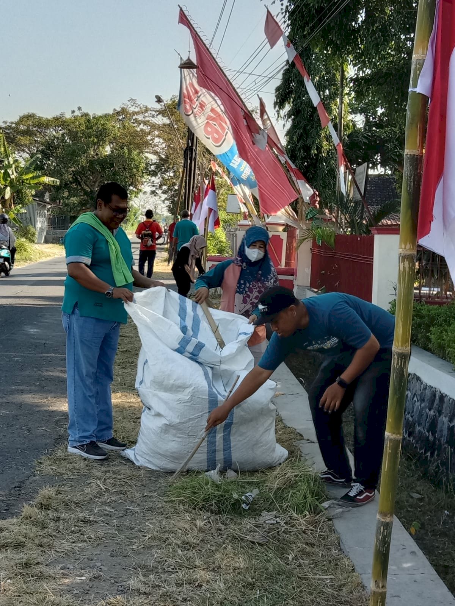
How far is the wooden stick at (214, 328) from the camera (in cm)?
470.3
